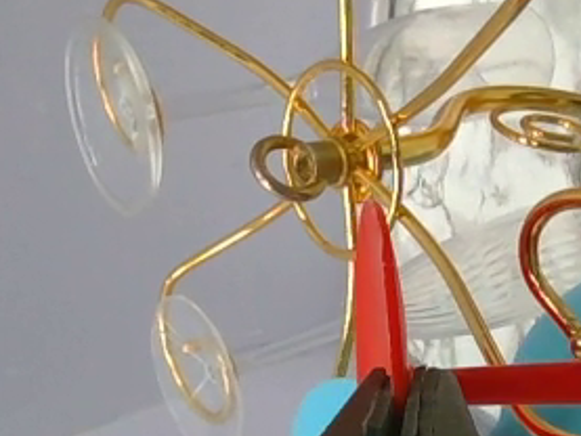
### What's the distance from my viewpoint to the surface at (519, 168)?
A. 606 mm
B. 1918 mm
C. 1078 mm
A

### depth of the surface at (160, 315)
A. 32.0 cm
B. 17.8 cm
A

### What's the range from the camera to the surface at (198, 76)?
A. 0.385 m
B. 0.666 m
B

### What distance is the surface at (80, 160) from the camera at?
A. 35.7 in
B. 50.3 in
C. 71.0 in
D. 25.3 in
D

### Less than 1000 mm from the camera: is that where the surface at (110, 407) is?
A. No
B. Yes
B

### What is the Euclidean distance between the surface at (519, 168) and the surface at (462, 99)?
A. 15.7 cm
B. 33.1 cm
B

